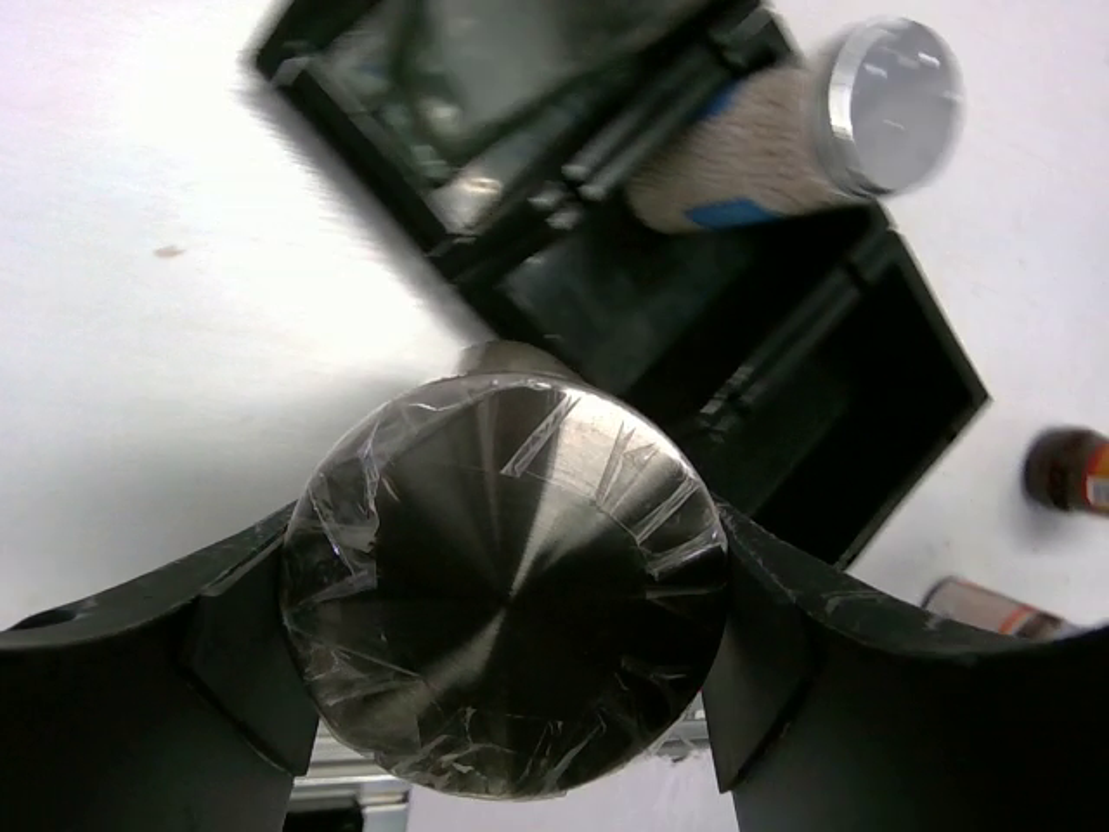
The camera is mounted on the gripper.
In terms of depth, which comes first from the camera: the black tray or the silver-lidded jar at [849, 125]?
Out of the black tray and the silver-lidded jar at [849, 125], closest to the camera is the silver-lidded jar.
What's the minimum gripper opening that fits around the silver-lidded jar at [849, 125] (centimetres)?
The silver-lidded jar at [849, 125] has a width of 5.6 cm.
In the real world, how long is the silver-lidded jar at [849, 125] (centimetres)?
The true length of the silver-lidded jar at [849, 125], not its pixel size, is 15.0 cm.
